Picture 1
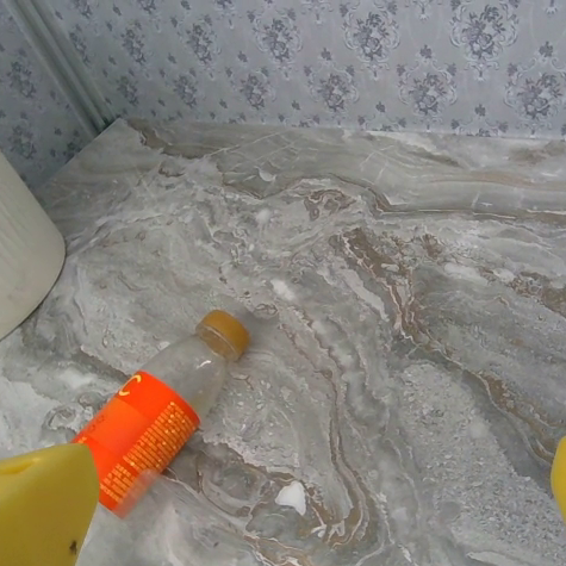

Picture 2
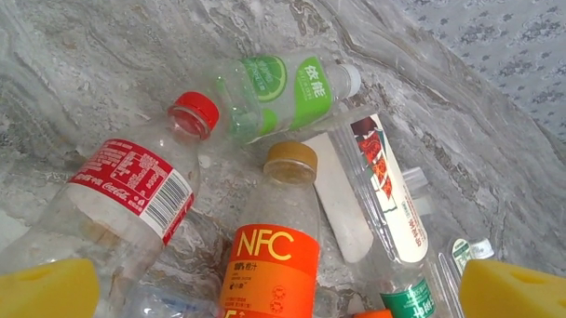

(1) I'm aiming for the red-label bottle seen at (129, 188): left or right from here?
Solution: left
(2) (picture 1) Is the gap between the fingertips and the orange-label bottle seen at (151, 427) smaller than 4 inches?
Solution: No.
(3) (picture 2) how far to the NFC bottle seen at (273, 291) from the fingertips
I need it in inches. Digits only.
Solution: 4.9
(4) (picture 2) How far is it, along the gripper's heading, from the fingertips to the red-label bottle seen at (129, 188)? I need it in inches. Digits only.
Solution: 3.2
